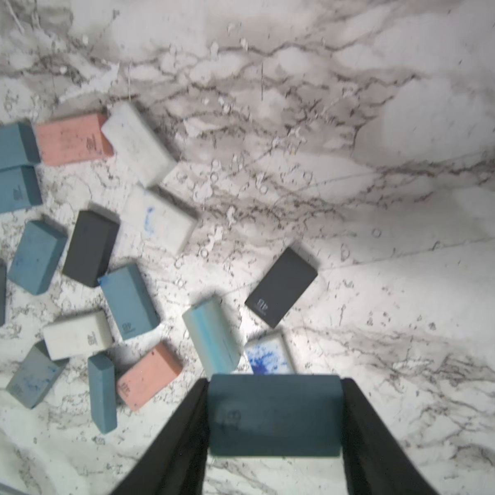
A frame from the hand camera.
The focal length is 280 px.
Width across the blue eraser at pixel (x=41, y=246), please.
About 2.8 cm.

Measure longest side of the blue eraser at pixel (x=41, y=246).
About 4.6 cm.

